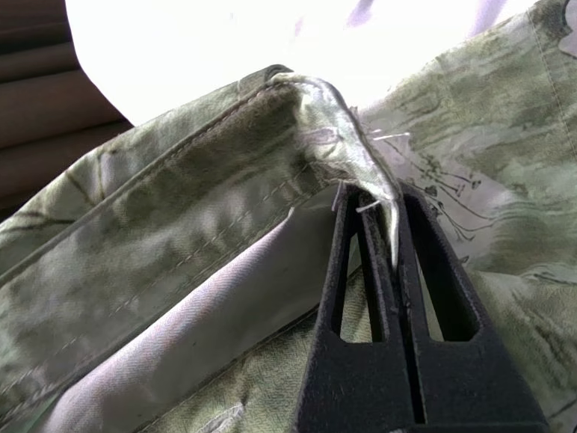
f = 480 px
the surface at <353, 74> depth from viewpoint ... 29.4 centimetres
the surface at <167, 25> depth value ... 44.6 centimetres
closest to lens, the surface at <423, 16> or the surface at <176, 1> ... the surface at <423, 16>
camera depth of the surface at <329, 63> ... 30.9 centimetres
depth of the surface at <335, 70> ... 30.6 centimetres
